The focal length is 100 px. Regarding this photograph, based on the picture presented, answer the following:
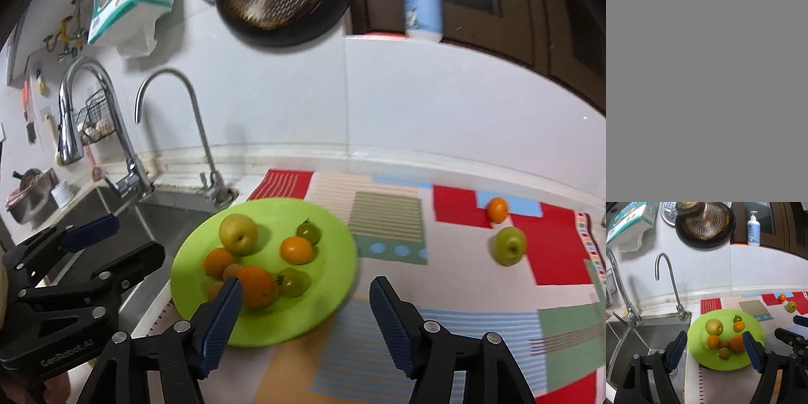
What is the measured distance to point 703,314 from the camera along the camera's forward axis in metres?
0.348

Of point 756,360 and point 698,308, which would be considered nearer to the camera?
point 756,360

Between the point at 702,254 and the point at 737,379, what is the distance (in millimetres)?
420

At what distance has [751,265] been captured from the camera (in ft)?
1.218

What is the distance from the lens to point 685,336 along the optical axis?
106mm

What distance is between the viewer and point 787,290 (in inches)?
16.12

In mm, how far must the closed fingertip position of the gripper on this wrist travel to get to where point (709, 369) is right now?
116

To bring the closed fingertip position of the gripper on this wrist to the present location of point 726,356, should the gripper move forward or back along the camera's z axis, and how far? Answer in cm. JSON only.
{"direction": "forward", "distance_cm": 5.7}

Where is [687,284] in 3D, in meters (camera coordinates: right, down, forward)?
(-0.088, -0.084, 0.416)

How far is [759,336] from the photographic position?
22.3 cm

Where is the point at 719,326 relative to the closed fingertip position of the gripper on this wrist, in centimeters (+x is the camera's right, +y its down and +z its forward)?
(2.3, 2.2, 12.0)

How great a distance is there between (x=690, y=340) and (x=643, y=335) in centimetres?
25.1

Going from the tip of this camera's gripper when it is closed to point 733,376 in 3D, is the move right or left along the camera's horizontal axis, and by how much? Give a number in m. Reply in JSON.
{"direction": "right", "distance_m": 0.043}

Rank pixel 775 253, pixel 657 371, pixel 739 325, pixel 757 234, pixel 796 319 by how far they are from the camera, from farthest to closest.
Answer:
pixel 775 253
pixel 757 234
pixel 739 325
pixel 796 319
pixel 657 371

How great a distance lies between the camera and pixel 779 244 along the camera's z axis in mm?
349

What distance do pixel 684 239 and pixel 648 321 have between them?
39.0 cm

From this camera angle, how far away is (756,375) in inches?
5.69

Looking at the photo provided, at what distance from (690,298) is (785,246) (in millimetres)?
636

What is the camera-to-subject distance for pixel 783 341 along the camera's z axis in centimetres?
9.4

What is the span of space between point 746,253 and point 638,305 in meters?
0.612

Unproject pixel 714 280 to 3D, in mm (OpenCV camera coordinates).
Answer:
(33, -97, 412)

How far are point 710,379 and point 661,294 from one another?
417 mm

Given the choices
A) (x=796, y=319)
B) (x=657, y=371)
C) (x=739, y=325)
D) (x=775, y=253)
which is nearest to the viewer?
(x=657, y=371)

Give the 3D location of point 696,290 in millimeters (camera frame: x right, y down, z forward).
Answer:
(-48, -56, 433)

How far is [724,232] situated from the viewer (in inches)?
10.65

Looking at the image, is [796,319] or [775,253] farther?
[775,253]

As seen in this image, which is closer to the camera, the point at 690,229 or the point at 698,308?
the point at 690,229
